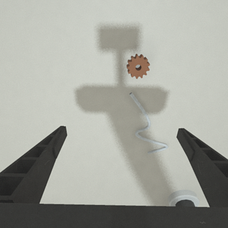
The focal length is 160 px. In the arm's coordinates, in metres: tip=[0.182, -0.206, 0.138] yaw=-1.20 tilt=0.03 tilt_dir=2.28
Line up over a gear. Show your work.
Gear: at (139, 69)
Where the gripper would land: (121, 78)
Offset right in the image ≈ 0.031 m
Offset up in the image ≈ 0.022 m
Image right, in the arm's axes = (cos(yaw), sin(yaw)) = (cos(-1.20), sin(-1.20)) = (0.362, -0.932)
Image up, in the arm's axes = (-sin(yaw), cos(yaw)) = (0.932, 0.362)
Move = offset right × image right + offset up × image up = 0.031 × (0.362, -0.932) + 0.022 × (0.932, 0.362) = (0.032, -0.021) m
Target = tip + move = (0.182, -0.206) + (0.032, -0.021) = (0.214, -0.227) m
Length of the move = √(0.032² + (-0.021)²) = 0.038 m
Already lined up (within 0.02 m)? 0.038 ≥ 0.02, so no
